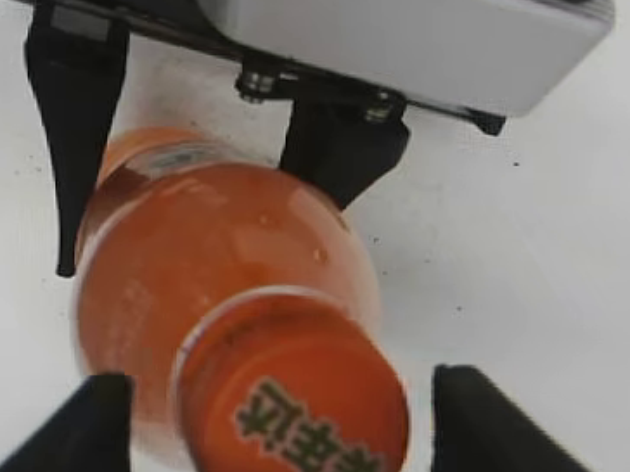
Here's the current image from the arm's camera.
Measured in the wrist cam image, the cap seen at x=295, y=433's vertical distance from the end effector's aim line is 1 centimetre up.
